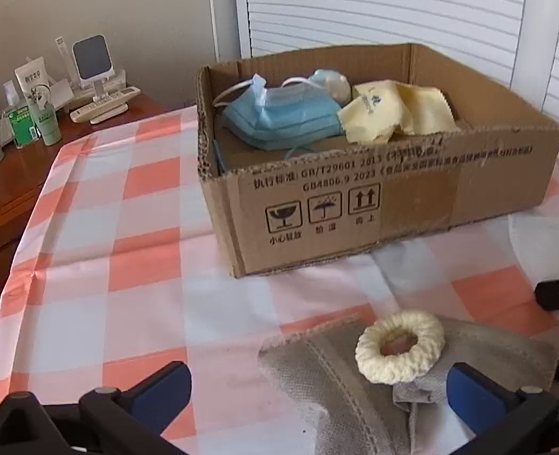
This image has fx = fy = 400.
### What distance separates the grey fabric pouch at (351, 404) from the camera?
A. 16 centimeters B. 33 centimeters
A.

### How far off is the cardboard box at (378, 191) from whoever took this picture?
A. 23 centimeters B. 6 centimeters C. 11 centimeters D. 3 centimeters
A.

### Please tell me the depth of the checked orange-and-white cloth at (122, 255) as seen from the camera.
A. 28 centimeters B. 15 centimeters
A.

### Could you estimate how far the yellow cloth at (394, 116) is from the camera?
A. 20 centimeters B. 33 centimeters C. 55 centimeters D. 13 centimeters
B.

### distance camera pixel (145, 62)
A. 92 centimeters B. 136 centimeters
A.

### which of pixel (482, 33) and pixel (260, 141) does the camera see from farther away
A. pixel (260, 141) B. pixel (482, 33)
B.

